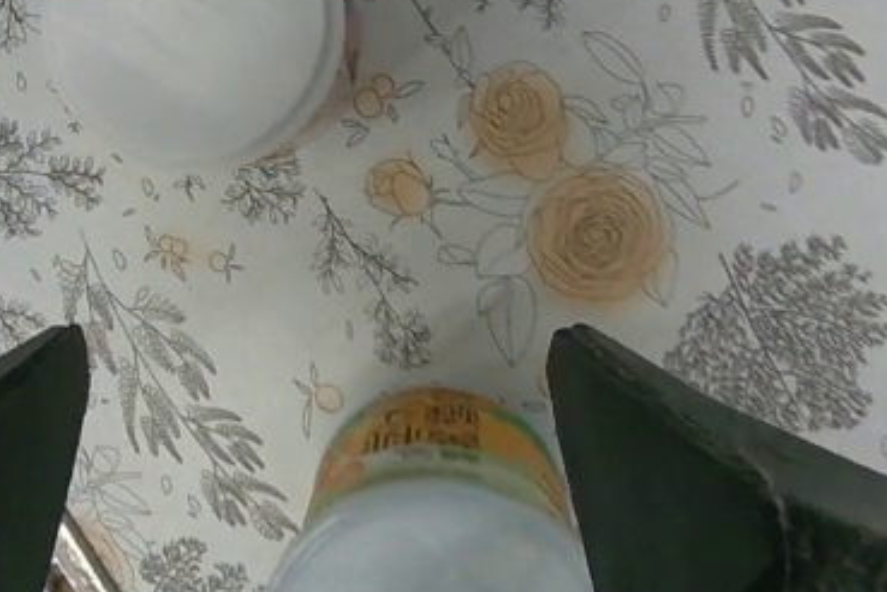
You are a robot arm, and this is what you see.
The distance separating the white-lidded jar at (200,34) from the fingertips is 0.083 m.
